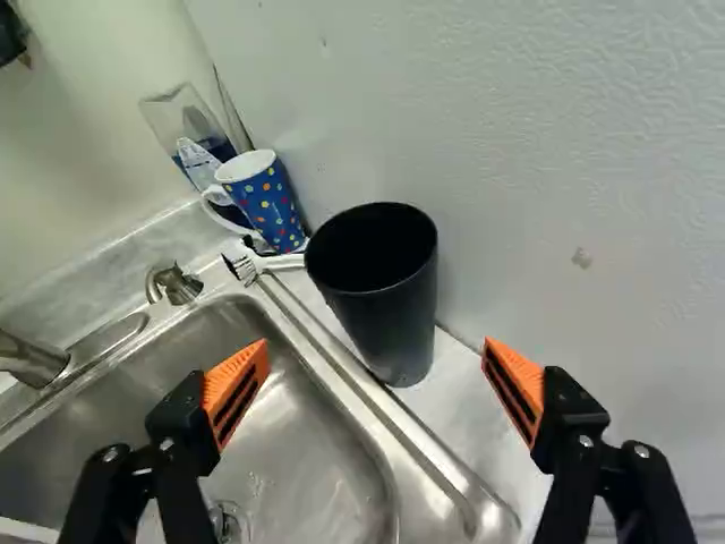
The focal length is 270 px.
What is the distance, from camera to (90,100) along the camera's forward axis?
0.341 metres

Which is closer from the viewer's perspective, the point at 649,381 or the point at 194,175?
the point at 649,381

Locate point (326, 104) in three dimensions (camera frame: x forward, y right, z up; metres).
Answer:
(0.237, -0.041, 0.157)

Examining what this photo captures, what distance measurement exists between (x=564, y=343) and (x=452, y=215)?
123mm

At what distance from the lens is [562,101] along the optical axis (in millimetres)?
115

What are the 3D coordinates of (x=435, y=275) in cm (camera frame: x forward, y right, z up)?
(17.9, 4.1, 0.5)

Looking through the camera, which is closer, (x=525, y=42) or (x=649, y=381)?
(x=525, y=42)

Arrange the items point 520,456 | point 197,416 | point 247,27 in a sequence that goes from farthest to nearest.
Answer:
1. point 247,27
2. point 520,456
3. point 197,416

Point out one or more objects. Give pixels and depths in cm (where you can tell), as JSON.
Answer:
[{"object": "white-handled brush", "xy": [279, 261], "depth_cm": 41.0}, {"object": "black cup", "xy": [375, 289]}, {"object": "clear container", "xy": [188, 119]}, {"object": "dotted blue mug", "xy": [272, 207], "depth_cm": 39.3}]

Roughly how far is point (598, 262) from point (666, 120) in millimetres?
70

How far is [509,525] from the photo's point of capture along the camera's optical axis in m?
0.201

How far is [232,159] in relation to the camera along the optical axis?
1.311 ft

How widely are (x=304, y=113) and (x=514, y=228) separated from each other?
0.772 ft

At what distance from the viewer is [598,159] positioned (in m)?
0.118

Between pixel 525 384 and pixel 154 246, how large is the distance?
55.6cm

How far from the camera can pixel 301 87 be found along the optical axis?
0.250 meters

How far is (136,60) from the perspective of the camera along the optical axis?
352 mm

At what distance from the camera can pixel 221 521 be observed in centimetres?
40.8
